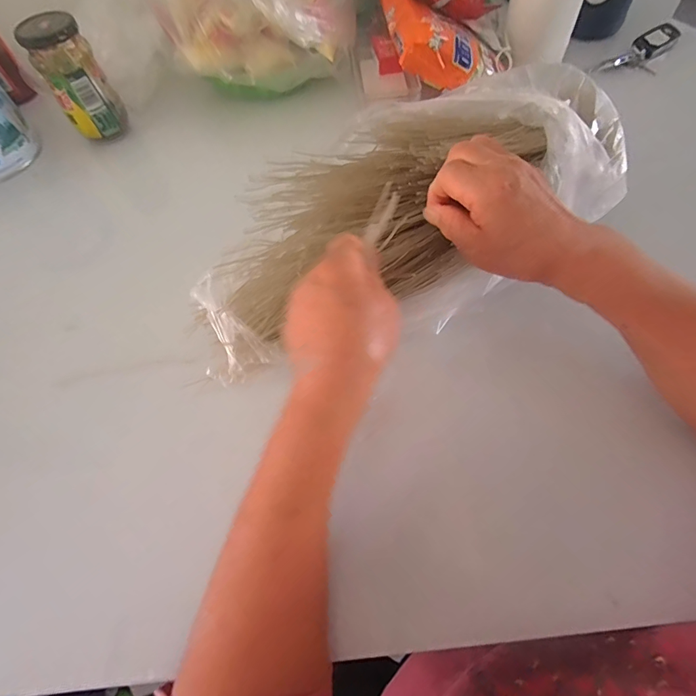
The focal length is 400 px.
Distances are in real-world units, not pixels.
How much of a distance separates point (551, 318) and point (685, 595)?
0.717 ft

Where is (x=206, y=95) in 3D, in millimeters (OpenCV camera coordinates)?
(-193, -345, 542)

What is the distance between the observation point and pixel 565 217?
268mm

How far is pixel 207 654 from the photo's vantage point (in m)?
0.195

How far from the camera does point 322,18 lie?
434 millimetres

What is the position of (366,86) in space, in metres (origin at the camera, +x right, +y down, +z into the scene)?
(0.025, -0.354, 0.537)

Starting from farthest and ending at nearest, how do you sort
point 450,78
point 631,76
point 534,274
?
point 631,76 → point 450,78 → point 534,274

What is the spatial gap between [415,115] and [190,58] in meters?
0.331

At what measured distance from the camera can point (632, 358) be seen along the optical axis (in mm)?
298

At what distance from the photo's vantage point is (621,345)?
0.300 m

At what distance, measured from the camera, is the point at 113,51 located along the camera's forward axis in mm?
567

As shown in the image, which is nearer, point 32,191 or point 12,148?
point 12,148

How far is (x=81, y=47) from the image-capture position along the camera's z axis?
0.463 m

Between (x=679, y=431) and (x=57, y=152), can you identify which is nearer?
(x=679, y=431)

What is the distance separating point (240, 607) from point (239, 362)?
16.7 cm

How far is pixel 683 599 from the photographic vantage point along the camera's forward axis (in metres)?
0.285

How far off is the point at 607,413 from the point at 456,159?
0.761 ft

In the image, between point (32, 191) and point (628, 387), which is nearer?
point (628, 387)

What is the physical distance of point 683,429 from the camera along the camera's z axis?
0.292 metres

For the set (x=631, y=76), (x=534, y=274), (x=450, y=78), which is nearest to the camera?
(x=534, y=274)

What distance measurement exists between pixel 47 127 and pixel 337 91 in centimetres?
43.0

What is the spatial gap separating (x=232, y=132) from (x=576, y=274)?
49.1cm

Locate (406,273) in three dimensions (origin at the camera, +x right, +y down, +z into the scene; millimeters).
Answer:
(50, -63, 337)
